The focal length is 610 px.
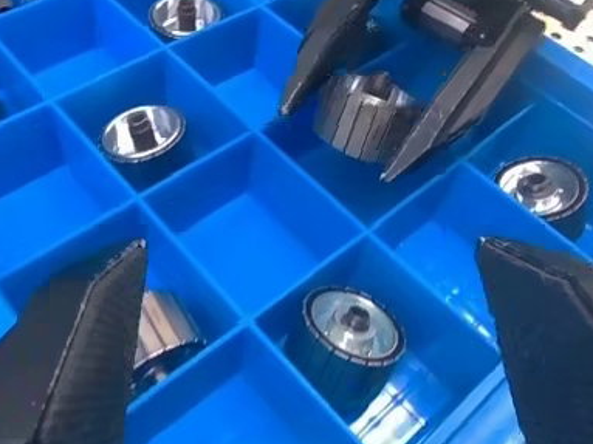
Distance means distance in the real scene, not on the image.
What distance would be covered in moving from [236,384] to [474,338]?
0.254 ft

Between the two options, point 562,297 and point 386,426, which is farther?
point 386,426

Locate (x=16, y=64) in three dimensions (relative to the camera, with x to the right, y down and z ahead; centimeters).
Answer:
(-10.9, -6.2, 22.7)

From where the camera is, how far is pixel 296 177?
22.2 centimetres

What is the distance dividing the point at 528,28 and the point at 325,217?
9.5cm

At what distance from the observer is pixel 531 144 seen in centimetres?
26.2

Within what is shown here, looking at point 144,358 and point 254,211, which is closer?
point 144,358

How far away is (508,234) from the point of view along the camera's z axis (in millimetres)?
233

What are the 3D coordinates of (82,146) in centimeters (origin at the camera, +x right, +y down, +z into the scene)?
(-7.8, -2.8, 21.7)

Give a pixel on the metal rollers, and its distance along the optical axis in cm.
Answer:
[141,132], 23.8 cm

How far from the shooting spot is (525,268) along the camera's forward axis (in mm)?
91

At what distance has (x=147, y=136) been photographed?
9.34 inches

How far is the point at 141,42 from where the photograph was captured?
10.03 inches

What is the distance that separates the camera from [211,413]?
0.196 meters

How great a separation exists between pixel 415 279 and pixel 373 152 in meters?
0.053

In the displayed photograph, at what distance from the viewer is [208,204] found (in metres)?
0.234

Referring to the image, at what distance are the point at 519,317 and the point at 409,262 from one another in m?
0.145

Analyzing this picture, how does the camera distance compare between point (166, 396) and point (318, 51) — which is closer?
point (166, 396)
